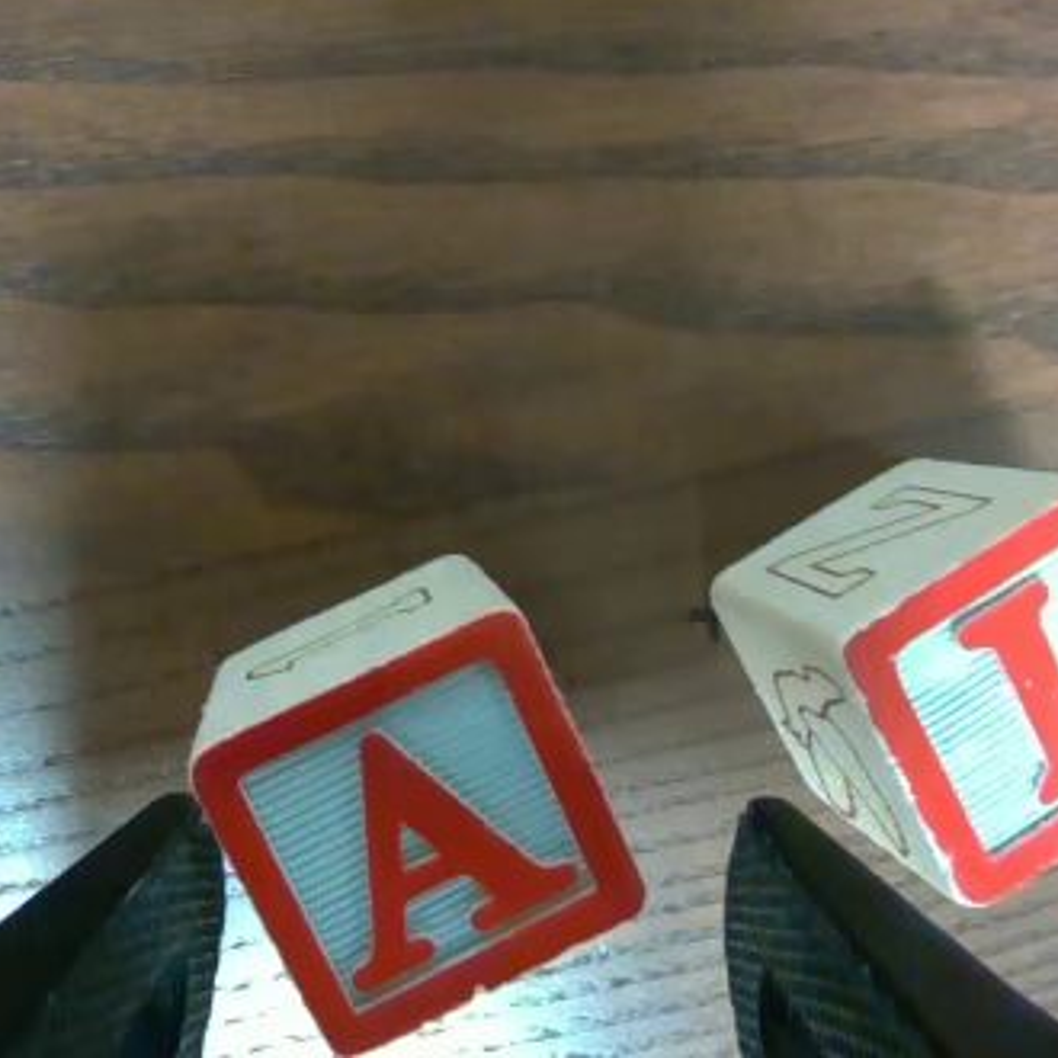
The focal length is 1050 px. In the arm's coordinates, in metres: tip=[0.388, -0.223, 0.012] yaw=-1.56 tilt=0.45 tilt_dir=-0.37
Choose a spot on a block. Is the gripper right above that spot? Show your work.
Block: pixel (399, 787)
Where the gripper would land: (458, 851)
Offset right in the picture ≈ -0.006 m
Offset up in the picture ≈ 0.009 m
Picture right, in the arm's axes = (cos(yaw), sin(yaw)) = (cos(-1.56), sin(-1.56)) = (0.011, -1.000)
Picture up, in the arm's axes = (-sin(yaw), cos(yaw)) = (1.000, 0.011)
Move = offset right * picture right + offset up * picture up = -0.006 * (0.011, -1.000) + 0.009 * (1.000, 0.011) = (0.009, 0.006) m
Goal = tip + move = (0.388, -0.223) + (0.009, 0.006) = (0.397, -0.217) m
Distance to move = sqrt(0.009^2 + 0.006^2) = 0.011 m
Lined up (within 0.02 m)? 0.011 < 0.02, so yes
